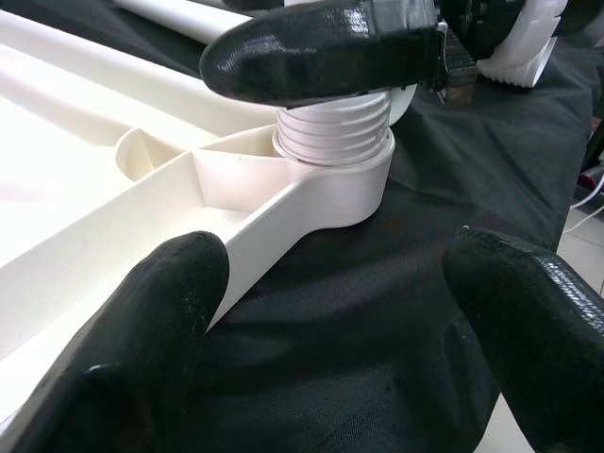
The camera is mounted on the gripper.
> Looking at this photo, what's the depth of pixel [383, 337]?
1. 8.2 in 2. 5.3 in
2. 5.3 in
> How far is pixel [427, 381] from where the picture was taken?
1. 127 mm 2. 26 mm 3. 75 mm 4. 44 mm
1. 127 mm
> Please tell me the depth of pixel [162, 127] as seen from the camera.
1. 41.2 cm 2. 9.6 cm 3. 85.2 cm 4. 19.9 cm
4. 19.9 cm
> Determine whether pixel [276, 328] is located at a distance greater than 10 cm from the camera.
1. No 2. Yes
2. Yes
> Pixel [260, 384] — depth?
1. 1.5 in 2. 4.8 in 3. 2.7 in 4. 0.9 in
2. 4.8 in
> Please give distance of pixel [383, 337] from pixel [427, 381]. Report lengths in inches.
0.8 in.
